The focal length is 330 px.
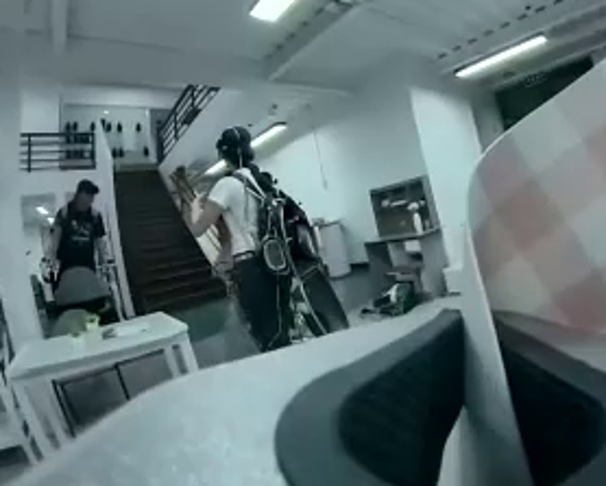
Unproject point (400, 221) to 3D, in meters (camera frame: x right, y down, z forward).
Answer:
(1.025, -0.215, 3.535)

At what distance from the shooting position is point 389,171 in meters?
3.517

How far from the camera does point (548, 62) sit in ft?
9.551

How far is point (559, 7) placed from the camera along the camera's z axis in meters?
2.099

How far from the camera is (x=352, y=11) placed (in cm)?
225.4

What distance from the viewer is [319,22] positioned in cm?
256.2

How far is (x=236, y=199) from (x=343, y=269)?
2820mm

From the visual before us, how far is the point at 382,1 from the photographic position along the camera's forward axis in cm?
230.3

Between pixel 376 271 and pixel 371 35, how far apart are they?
8.359 ft

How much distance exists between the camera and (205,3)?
2301 mm

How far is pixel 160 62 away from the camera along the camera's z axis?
2.884 m

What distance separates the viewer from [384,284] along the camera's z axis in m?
3.689

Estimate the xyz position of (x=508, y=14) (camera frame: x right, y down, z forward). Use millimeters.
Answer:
(1960, -2373, 2390)

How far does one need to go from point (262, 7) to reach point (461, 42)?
2.537 metres

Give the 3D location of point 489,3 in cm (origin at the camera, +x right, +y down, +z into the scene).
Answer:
(160.6, -229.5, 224.3)
